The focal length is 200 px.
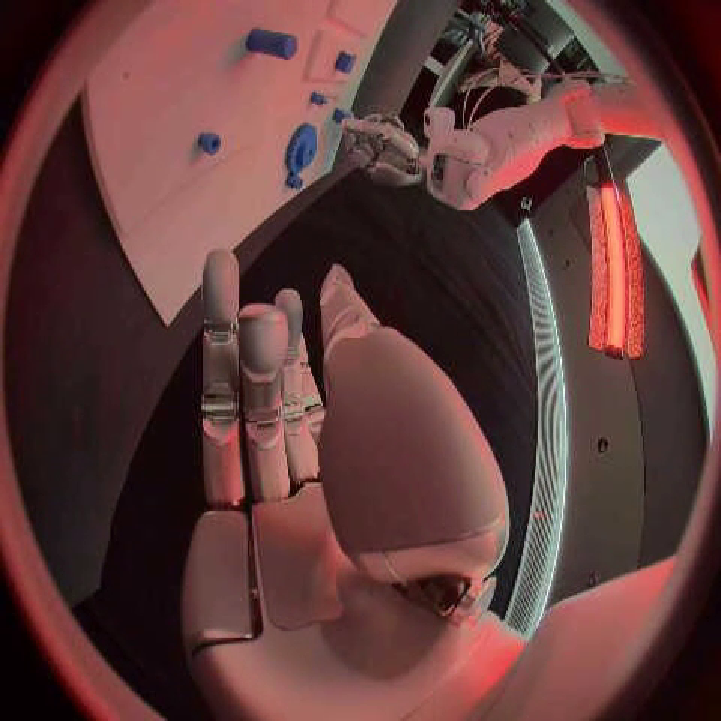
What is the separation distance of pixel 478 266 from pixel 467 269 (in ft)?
0.59

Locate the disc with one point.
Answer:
(305, 149)

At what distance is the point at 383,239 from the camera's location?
3.087ft

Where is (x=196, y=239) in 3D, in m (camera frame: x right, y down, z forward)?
(-0.162, -0.099, 0.157)

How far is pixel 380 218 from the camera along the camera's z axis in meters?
0.98

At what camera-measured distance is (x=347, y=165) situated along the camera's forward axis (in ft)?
1.49

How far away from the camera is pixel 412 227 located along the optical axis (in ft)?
3.50

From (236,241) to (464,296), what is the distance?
1174mm

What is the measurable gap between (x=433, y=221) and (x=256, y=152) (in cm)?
133.3

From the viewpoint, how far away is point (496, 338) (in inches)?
42.99

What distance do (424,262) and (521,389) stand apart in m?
0.95

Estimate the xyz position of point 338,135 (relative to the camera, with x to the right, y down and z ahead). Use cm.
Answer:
(-3.0, -34.4, 29.8)

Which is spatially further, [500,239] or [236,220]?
[500,239]

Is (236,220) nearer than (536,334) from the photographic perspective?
Yes

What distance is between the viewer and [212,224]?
0.556ft

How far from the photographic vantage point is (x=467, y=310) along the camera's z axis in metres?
1.04

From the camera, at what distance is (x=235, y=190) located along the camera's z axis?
0.562 feet
